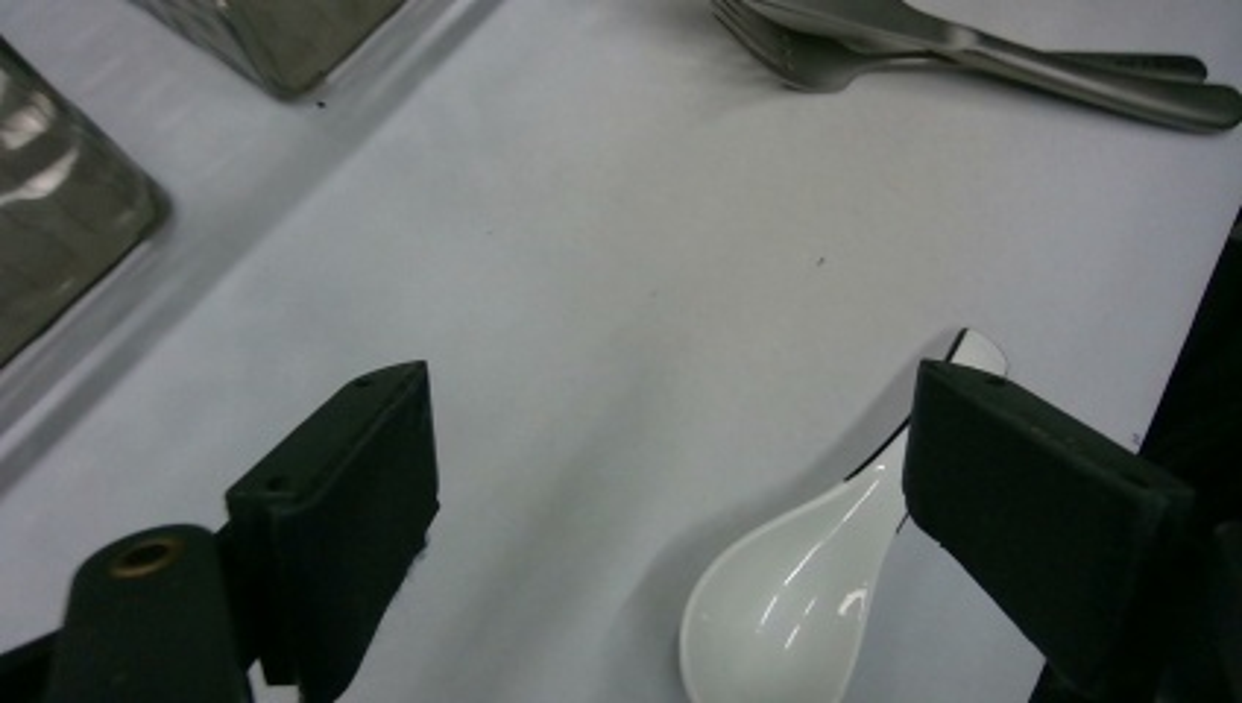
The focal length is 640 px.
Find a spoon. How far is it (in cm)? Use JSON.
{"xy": [792, 584], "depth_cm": 15.9}
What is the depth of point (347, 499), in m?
0.072
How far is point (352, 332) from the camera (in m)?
0.176
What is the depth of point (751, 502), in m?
0.173
